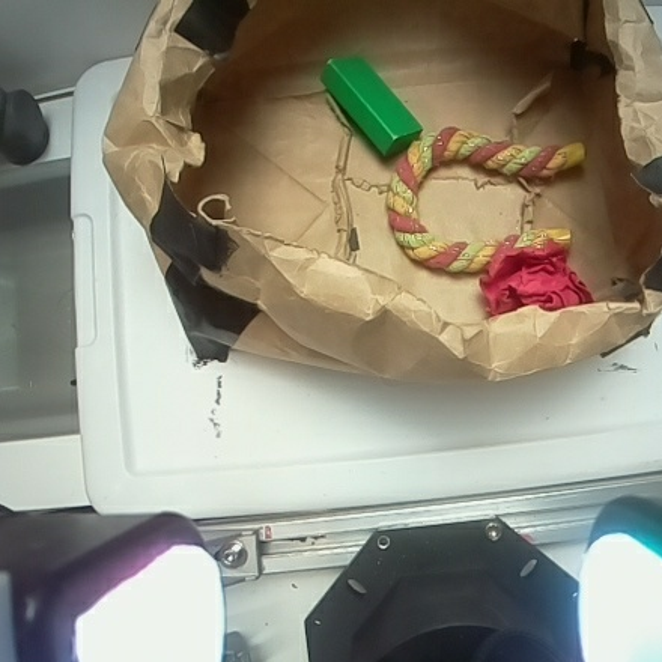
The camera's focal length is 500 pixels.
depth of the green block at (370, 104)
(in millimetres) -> Approximately 276 mm.
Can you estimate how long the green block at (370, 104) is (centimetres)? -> About 6.9 cm.
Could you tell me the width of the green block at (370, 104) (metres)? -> Probably around 0.031 m.
